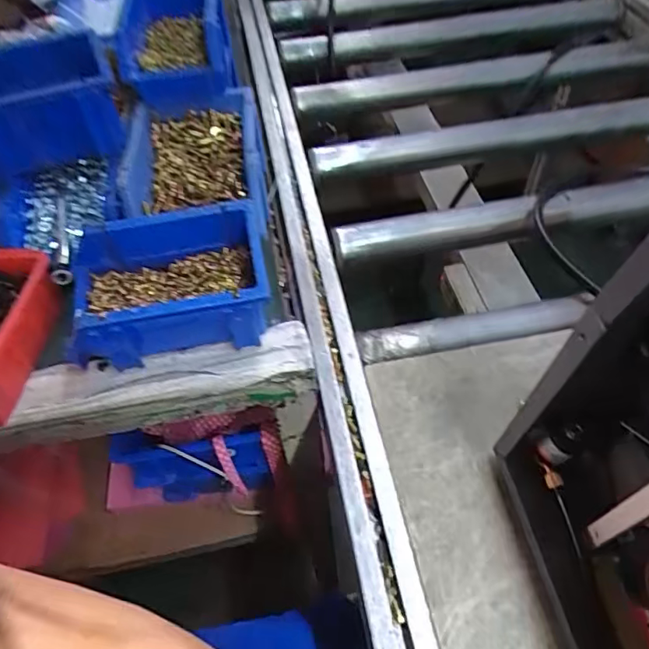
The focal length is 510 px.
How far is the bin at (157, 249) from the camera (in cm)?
41.7
